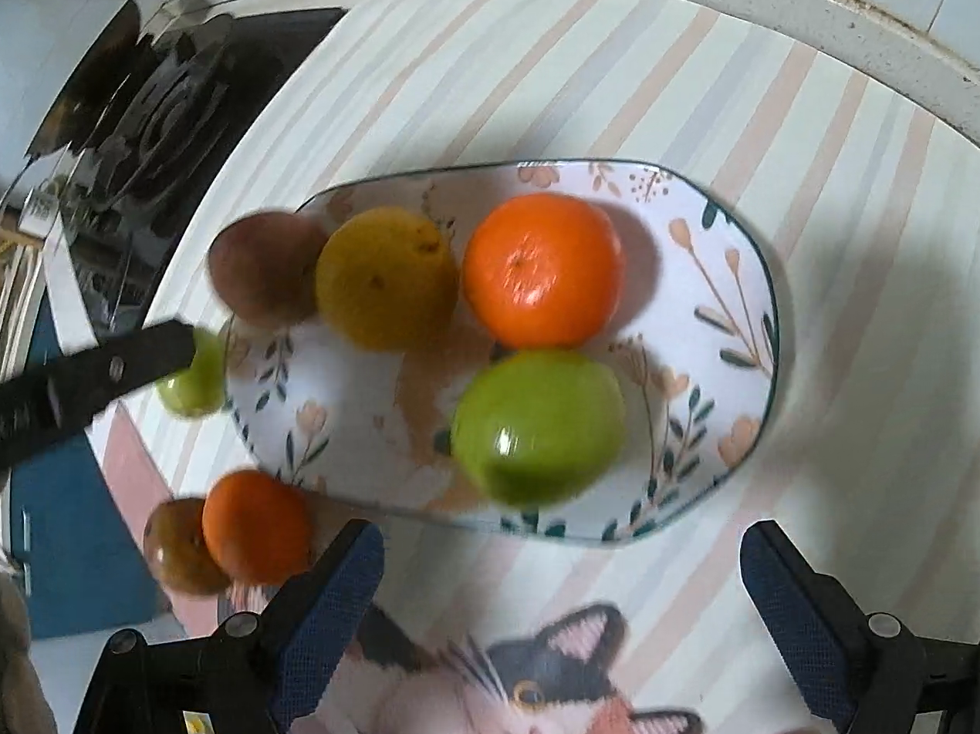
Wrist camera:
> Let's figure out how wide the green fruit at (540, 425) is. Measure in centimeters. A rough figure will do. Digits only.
6
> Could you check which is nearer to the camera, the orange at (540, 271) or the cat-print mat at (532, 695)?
orange
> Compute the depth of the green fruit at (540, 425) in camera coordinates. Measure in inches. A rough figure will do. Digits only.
6
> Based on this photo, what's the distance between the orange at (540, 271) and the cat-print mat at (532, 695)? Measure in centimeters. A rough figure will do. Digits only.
19
